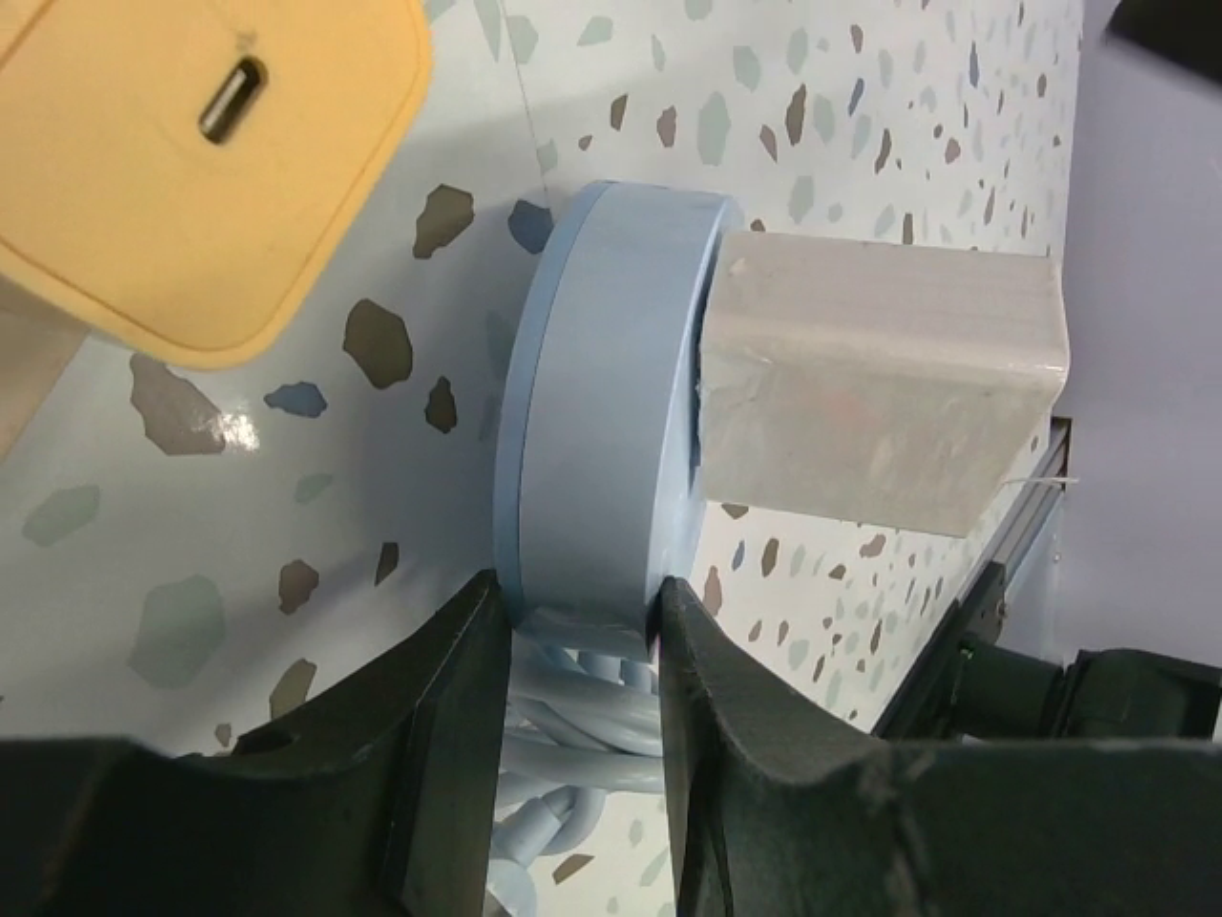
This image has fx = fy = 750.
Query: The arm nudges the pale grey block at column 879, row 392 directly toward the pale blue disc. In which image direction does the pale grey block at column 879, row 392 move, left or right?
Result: Left.
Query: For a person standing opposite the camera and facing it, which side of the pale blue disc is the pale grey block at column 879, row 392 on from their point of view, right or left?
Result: Left.
